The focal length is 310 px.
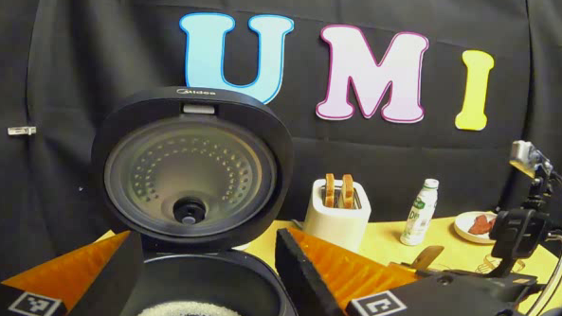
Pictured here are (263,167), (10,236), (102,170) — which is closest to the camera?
(102,170)

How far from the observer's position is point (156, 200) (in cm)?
35.8

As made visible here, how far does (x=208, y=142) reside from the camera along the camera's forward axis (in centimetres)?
32.5

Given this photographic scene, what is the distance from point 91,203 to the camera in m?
0.843

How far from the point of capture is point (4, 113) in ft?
1.952

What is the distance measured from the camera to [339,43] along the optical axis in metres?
0.812

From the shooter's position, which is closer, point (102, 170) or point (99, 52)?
point (102, 170)

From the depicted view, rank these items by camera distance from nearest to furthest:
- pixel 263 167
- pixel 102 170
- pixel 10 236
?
pixel 102 170 < pixel 263 167 < pixel 10 236

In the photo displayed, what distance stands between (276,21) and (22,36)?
2.638 ft

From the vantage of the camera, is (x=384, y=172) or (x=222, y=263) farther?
(x=384, y=172)

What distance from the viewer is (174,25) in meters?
0.756

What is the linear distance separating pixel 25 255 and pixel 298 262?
3.547 ft

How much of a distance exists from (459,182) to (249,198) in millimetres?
790

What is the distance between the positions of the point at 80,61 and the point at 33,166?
42.7cm

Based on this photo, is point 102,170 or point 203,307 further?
point 203,307

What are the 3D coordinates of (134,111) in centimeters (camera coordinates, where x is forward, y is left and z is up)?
(26.1, 13.9, 4.8)

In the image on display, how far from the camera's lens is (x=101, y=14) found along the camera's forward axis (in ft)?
2.279

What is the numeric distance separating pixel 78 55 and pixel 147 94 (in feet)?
2.335

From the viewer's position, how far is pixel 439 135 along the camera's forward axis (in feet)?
2.778

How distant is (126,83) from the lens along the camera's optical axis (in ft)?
2.517

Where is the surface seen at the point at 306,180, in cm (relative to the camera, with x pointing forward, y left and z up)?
(90.3, -7.7, -7.7)

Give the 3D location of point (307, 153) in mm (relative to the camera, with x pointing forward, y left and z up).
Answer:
(886, -78, 12)

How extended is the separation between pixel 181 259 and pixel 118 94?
0.634 m
